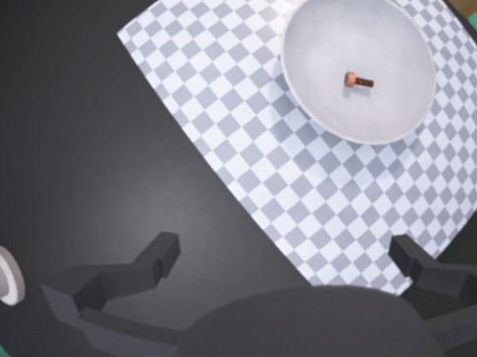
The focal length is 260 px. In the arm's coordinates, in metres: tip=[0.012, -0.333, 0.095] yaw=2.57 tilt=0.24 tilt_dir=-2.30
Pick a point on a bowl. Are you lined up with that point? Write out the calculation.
Bowl: pixel (365, 50)
Going straight down, the gripper lands at: (270, 202)
Gap right in the image ~ 0.099 m
Gap up in the image ~ 0.159 m
Image right, in the arm's axes = (cos(yaw), sin(yaw)) = (cos(2.57), sin(2.57)) = (-0.841, 0.541)
Image up, in the arm's axes = (-sin(yaw), cos(yaw)) = (-0.541, -0.841)
Move = gap right * image right + gap up * image up = 0.099 * (-0.841, 0.541) + 0.159 * (-0.541, -0.841) = (-0.169, -0.080) m
New position = tip + move = (0.012, -0.333) + (-0.169, -0.080) = (-0.157, -0.413) m
Length of the move = sqrt((-0.169)**2 + (-0.080)**2) = 0.187 m
Lined up (within 0.02 m)? 0.187 >= 0.02, so no
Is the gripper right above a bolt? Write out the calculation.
Bolt: pixel (352, 80)
Going straight down, the gripper lands at: (270, 202)
Gap right in the image ~ 0.075 m
Gap up in the image ~ 0.117 m
Image right, in the arm's axes = (cos(yaw), sin(yaw)) = (cos(2.57), sin(2.57)) = (-0.841, 0.541)
Image up, in the arm's axes = (-sin(yaw), cos(yaw)) = (-0.541, -0.841)
Move = gap right * image right + gap up * image up = 0.075 * (-0.841, 0.541) + 0.117 * (-0.541, -0.841) = (-0.126, -0.058) m
New position = tip + move = (0.012, -0.333) + (-0.126, -0.058) = (-0.114, -0.391) m
Length of the move = sqrt((-0.126)**2 + (-0.058)**2) = 0.139 m
Lined up (within 0.02 m)? 0.139 >= 0.02, so no
